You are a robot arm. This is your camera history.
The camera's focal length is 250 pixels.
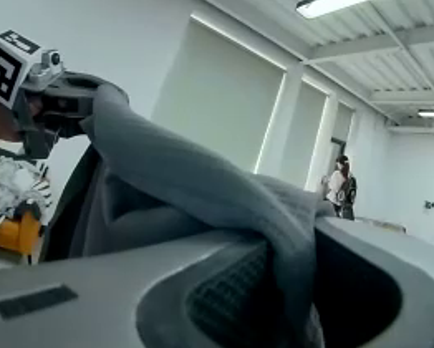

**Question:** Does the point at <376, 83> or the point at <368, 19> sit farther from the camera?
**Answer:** the point at <376, 83>

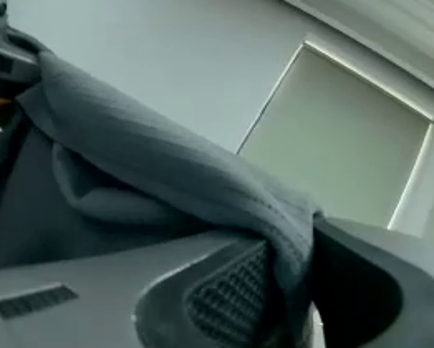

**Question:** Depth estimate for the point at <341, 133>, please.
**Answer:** 2.00 m

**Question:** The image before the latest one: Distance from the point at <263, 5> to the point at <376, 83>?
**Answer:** 2.40 m

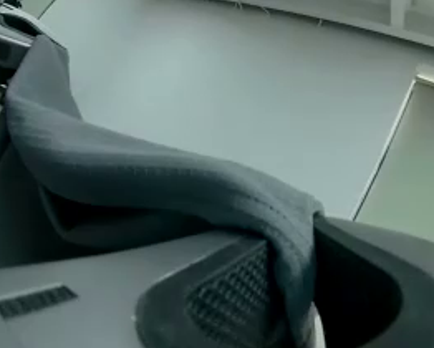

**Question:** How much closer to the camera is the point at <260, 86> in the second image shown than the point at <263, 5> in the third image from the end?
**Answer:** 0.35 m

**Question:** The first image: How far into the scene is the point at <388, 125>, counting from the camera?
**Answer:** 4.12 m

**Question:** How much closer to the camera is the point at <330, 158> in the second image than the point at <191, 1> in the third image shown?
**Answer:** 1.01 m

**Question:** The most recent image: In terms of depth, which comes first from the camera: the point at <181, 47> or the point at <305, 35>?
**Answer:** the point at <305, 35>

